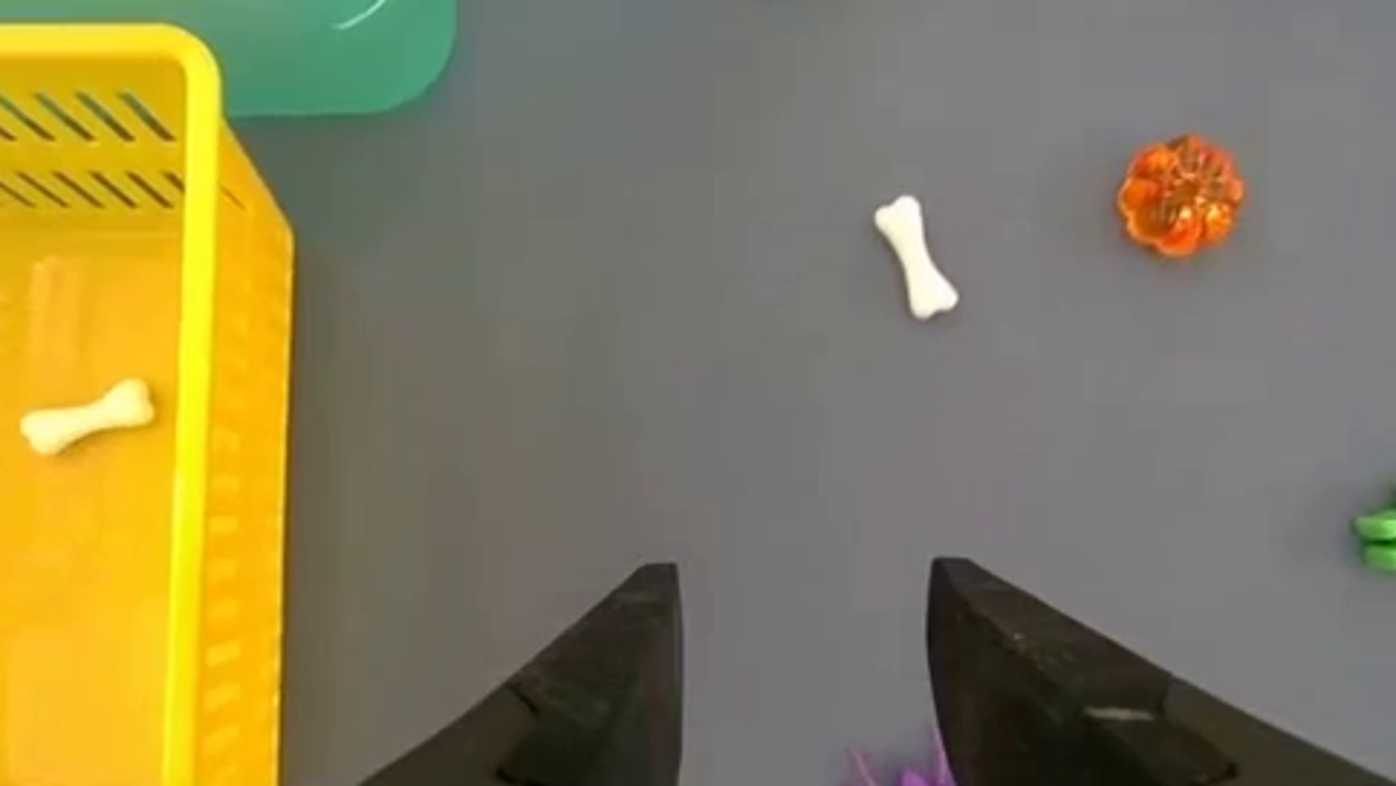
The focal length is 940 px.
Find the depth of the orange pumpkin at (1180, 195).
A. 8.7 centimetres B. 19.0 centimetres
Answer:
B
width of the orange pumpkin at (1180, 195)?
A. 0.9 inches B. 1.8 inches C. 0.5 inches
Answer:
A
